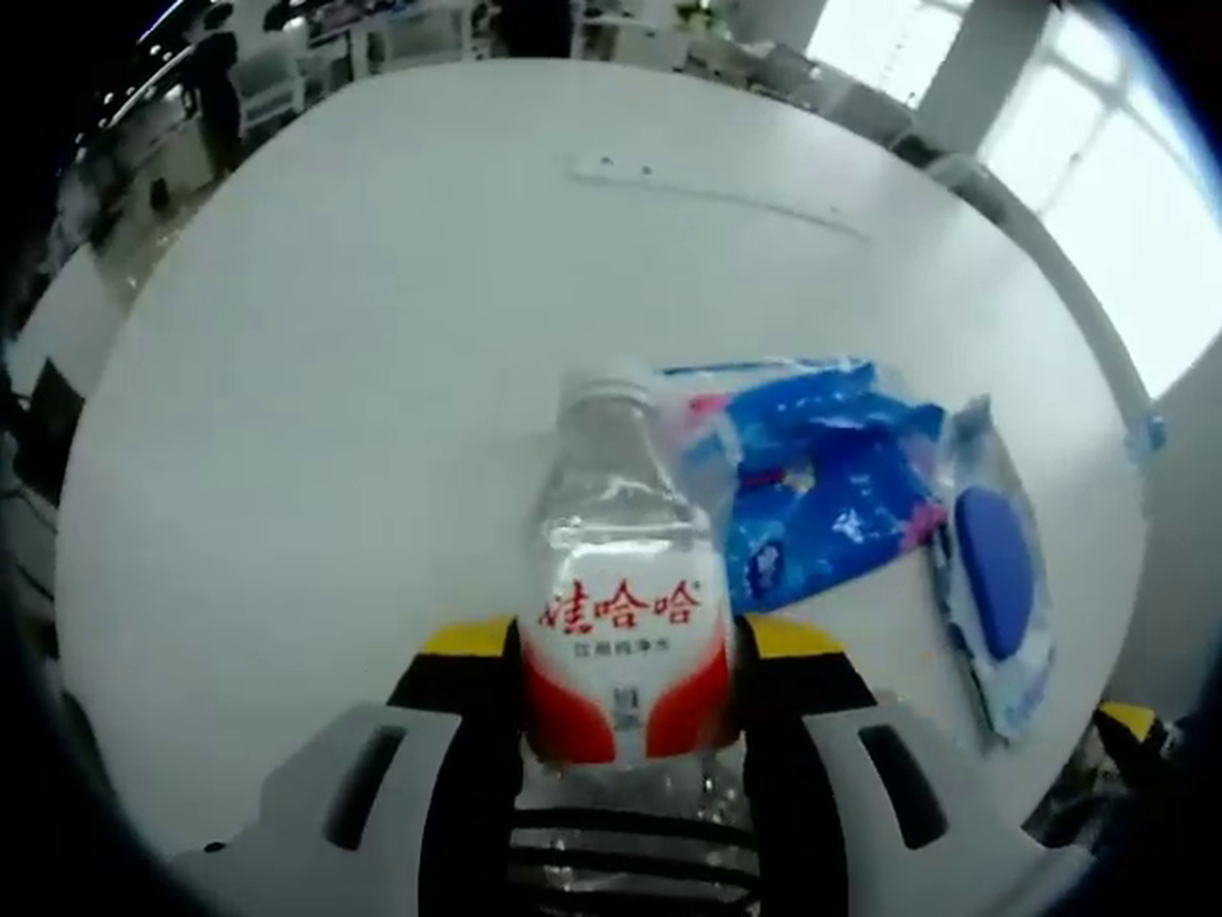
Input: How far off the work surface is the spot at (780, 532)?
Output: Measured up from the work surface, the spot at (780, 532) is at 0.7 in.
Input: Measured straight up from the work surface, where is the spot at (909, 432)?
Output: Measured up from the work surface, the spot at (909, 432) is at 1.2 in.
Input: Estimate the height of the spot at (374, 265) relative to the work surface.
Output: Measured up from the work surface, the spot at (374, 265) is at 0.0 in.
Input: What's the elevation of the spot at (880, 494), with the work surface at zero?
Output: The spot at (880, 494) is 0.8 in above the work surface.
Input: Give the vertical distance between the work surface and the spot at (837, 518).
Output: The spot at (837, 518) is 0.6 in above the work surface.
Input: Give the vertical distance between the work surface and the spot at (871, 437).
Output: Relative to the work surface, the height of the spot at (871, 437) is 1.2 in.
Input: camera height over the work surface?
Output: The camera is 5.5 in above the work surface.
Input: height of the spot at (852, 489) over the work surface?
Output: The spot at (852, 489) is 0.8 in above the work surface.
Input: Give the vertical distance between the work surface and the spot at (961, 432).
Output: Measured up from the work surface, the spot at (961, 432) is at 0.9 in.
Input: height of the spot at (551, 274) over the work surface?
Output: Relative to the work surface, the height of the spot at (551, 274) is 0.0 in.
